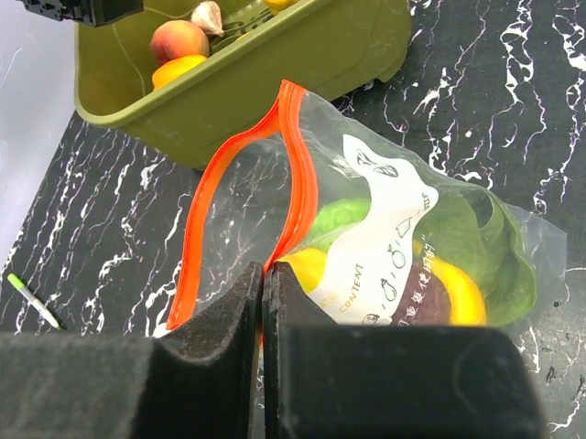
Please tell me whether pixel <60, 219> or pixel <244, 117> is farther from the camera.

Pixel <60, 219>

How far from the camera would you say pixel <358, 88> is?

Roughly 48.9 cm

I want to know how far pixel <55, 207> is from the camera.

Roughly 66.4 cm

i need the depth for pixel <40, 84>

Roughly 71.0 cm

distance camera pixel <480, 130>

Roughly 40.9 cm

